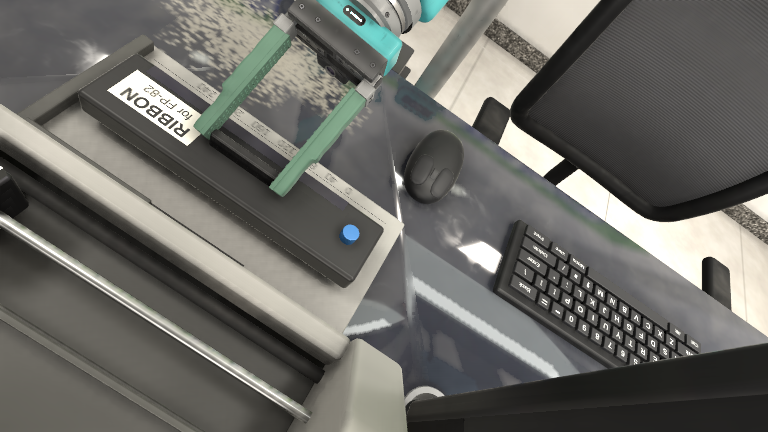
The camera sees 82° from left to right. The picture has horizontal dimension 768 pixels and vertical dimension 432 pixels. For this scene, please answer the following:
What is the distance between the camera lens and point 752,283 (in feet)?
6.768

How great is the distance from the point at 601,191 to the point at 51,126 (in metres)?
1.974

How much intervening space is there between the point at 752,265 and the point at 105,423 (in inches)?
106.93

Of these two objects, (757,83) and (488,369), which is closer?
(488,369)

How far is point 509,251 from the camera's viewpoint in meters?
0.516

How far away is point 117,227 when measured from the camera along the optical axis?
326 mm

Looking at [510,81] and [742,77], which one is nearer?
[742,77]

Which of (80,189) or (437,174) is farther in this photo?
(437,174)

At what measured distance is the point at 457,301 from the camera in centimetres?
47.2

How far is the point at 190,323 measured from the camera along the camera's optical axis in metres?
0.318

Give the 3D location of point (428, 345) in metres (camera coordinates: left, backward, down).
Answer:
(-0.044, -0.436, 0.129)

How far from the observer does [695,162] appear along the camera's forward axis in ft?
2.834

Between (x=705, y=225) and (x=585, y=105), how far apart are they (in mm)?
1708

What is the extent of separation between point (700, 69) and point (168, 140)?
2.793ft

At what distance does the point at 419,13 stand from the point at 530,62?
75.97 inches

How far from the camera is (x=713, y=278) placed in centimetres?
82.2

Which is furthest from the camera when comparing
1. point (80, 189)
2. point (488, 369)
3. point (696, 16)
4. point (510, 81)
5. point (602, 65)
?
point (510, 81)

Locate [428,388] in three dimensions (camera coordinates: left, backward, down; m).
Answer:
(-0.042, -0.416, 0.163)

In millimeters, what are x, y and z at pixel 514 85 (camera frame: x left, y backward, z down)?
(-590, -1983, -590)

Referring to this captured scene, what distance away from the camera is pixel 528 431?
187mm

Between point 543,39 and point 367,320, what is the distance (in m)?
1.938

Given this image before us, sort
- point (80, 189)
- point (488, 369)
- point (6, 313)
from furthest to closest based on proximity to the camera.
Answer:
point (488, 369)
point (80, 189)
point (6, 313)

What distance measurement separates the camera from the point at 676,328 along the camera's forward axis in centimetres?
55.8
